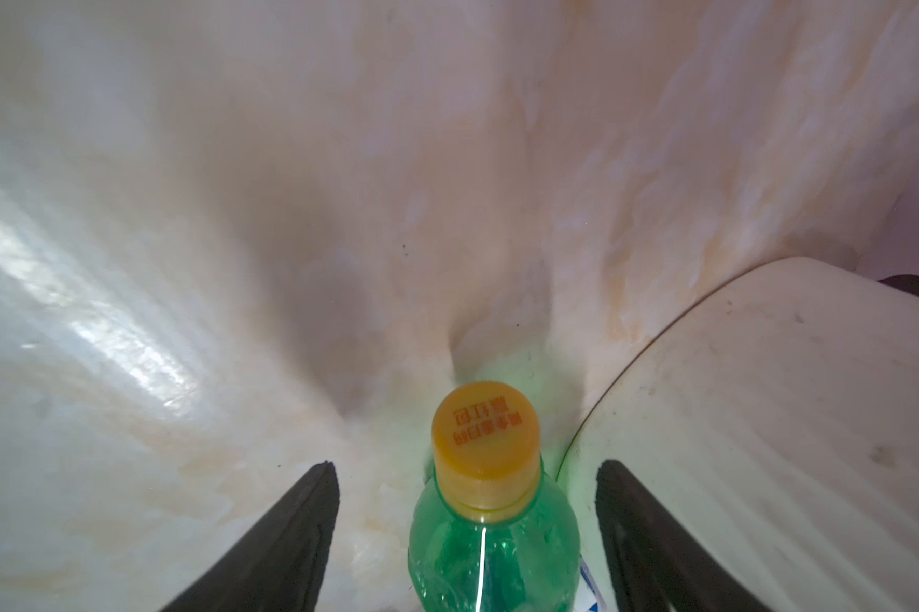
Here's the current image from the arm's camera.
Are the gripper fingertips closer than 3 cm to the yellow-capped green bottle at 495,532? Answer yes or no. yes
